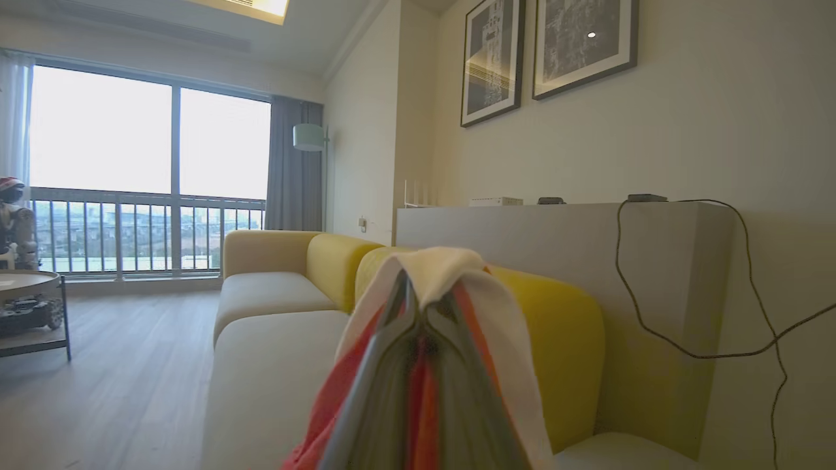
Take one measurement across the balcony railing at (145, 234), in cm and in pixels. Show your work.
Physical span ~ 72.3 cm
Endpoints: (144, 274), (148, 193)
Span in pixels = sqrt((148 - 144)**2 + (274 - 193)**2) = 81 px
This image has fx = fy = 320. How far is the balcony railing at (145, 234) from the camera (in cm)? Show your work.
Depth = focal length * physical span / span in pixels = 320 * 72.3 / 81 = 285.6 cm
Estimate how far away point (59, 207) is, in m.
2.48
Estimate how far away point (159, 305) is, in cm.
247.6
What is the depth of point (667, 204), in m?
0.72
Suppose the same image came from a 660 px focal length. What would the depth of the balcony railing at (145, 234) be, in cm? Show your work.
Depth = focal length * physical span / span in pixels = 660 * 72.3 / 81 = 589.1 cm
